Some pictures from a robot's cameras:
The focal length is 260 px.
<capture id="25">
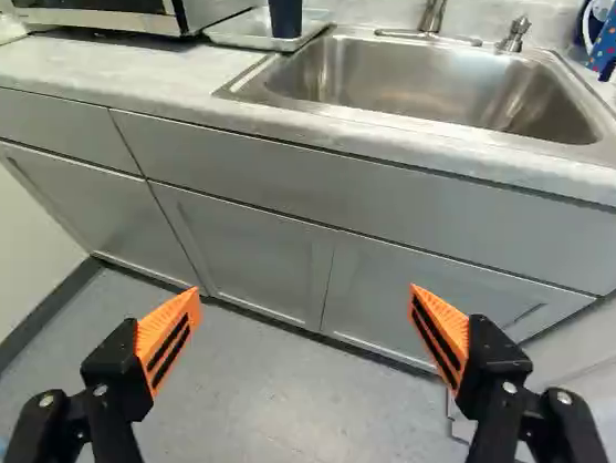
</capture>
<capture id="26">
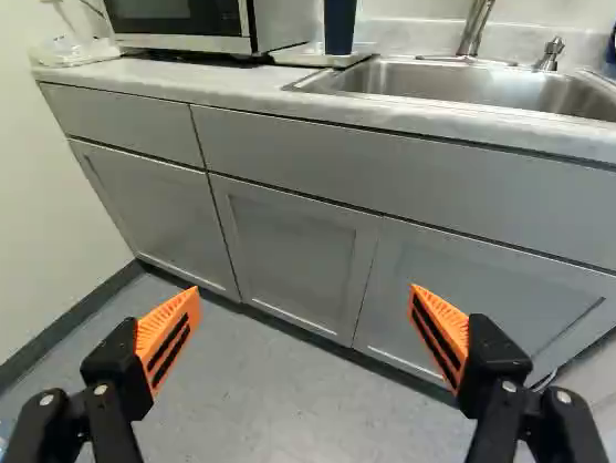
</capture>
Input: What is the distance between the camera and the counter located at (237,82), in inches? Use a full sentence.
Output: As far as I can tell, the counter located at (237,82) is 22.0 inches from the camera.
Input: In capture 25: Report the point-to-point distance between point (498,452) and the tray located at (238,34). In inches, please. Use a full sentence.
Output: The distance from point (498,452) to the tray located at (238,34) is 28.6 inches.
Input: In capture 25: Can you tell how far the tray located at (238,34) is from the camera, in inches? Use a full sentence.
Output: The image puts the tray located at (238,34) at a depth of 22.4 inches.
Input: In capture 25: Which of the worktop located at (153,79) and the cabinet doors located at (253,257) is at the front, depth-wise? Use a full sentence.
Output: Comparing the worktop located at (153,79) with the cabinet doors located at (253,257), the nearer to the camera is the worktop.
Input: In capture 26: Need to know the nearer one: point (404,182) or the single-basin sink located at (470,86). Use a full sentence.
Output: Of point (404,182) and the single-basin sink located at (470,86), the camera is closer to point (404,182).
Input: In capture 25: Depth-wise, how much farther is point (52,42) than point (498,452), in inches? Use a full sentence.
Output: Compared with point (498,452), point (52,42) is farther from the lens by 21.2 inches.
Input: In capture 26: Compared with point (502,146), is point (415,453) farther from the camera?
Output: Yes.
